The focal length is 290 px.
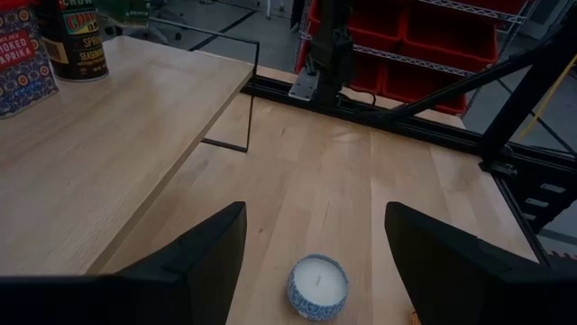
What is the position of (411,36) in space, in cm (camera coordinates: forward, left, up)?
(182.0, -75.9, 80.6)

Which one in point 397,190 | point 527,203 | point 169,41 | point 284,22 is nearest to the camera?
point 397,190

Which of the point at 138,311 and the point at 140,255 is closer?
the point at 138,311

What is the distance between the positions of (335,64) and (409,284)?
1.745 feet

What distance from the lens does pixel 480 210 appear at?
48.6cm

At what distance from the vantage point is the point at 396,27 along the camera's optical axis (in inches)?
70.60

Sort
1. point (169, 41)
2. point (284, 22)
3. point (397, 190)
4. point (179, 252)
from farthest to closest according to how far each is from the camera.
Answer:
point (284, 22) → point (169, 41) → point (397, 190) → point (179, 252)

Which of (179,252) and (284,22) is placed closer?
(179,252)

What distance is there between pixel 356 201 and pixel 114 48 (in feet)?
1.293

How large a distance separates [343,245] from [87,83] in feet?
1.121

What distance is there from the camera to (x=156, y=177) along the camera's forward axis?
0.208 m

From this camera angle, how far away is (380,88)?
5.945 feet

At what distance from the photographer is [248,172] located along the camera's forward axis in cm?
45.4

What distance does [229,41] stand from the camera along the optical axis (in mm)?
3196

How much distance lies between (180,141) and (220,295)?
19.0cm

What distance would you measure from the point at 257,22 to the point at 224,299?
4429 millimetres

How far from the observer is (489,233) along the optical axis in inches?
17.57

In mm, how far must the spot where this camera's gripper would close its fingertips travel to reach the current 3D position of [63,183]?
177

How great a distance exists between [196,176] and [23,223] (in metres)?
0.269

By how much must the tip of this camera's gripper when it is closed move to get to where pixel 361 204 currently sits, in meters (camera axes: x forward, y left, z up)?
(0.335, -0.097, -0.041)

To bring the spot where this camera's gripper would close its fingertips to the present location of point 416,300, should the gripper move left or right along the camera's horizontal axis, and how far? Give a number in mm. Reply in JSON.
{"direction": "right", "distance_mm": 27}

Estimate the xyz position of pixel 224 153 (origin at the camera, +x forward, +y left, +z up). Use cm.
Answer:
(48.1, 11.0, 2.0)

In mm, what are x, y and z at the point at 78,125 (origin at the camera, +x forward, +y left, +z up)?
(238, 175, 33)

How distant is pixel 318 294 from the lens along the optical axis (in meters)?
0.285

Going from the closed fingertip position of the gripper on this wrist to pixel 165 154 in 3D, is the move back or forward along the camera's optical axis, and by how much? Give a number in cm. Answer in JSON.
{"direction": "forward", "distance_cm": 11.9}

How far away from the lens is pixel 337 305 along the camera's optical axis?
0.923 ft
